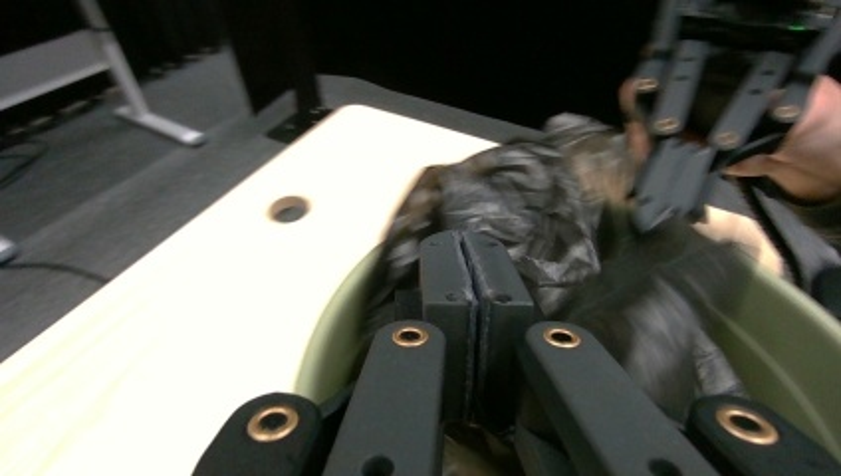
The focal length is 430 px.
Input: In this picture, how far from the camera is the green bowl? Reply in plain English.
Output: It's roughly 18.8 cm from the lens.
